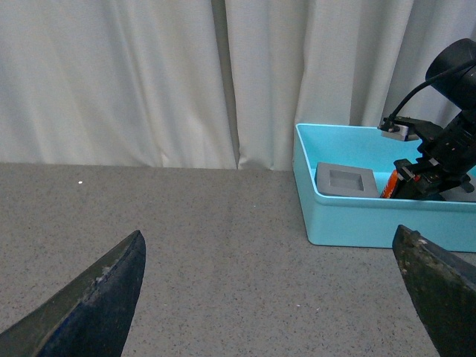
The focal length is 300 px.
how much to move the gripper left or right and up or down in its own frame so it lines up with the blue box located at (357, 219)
158 millimeters right, then 185 millimeters down
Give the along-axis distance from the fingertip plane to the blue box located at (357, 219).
about 256 millimeters
